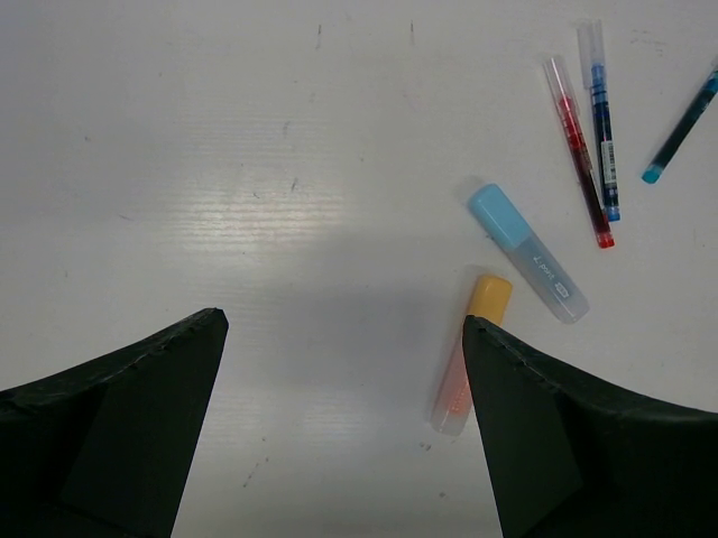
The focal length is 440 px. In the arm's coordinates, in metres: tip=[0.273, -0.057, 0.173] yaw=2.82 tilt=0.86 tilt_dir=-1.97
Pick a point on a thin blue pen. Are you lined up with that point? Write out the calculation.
Thin blue pen: pixel (589, 30)
Spot straight below the gripper: (330, 291)
Offset right in the image ≈ 0.182 m
Offset up in the image ≈ 0.188 m
Image right, in the arm's axes = (cos(yaw), sin(yaw)) = (cos(2.82), sin(2.82)) = (-0.949, 0.316)
Image up, in the arm's axes = (-sin(yaw), cos(yaw)) = (-0.316, -0.949)
Move = offset right × image right + offset up × image up = 0.182 × (-0.949, 0.316) + 0.188 × (-0.316, -0.949) = (-0.232, -0.121) m
Target = tip + move = (0.273, -0.057) + (-0.232, -0.121) = (0.041, -0.178) m
Length of the move = √((-0.232)² + (-0.121)²) = 0.262 m
Lined up (within 0.02 m)? 0.262 ≥ 0.02, so no
